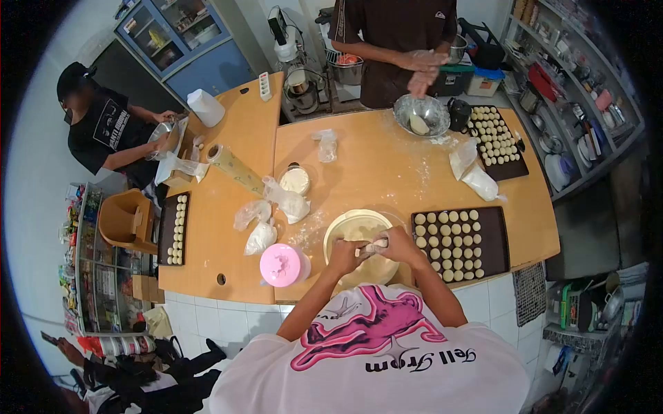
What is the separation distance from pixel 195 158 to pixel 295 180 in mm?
616

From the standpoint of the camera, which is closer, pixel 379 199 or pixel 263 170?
pixel 379 199

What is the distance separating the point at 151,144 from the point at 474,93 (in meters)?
2.552

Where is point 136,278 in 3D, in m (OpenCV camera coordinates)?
(-1.975, 0.711, 1.363)

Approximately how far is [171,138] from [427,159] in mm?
1098

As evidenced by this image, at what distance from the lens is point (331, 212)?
2.370ft

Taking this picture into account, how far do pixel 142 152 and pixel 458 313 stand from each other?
4.633 feet

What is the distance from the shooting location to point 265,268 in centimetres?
54.5

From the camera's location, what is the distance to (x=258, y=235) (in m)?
0.688

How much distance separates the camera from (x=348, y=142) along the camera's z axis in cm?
78.4

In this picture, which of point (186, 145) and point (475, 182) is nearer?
point (475, 182)

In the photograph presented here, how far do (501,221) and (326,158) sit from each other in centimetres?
68.5

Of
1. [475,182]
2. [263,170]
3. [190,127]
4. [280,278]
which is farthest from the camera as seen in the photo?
[190,127]

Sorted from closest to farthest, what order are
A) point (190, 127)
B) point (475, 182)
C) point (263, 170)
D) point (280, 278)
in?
point (280, 278)
point (475, 182)
point (263, 170)
point (190, 127)

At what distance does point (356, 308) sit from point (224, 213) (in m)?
0.722

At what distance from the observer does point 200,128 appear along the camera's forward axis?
98.3cm

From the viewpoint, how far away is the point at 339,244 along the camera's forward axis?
21.00 inches

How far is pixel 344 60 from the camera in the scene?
1249mm

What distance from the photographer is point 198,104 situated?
33.35 inches

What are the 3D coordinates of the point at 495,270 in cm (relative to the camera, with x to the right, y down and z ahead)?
(55.5, 21.2, 53.6)

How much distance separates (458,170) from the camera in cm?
65.1

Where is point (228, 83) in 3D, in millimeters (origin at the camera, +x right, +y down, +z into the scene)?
(-889, -1076, 1442)

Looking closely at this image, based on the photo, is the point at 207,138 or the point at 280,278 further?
the point at 207,138
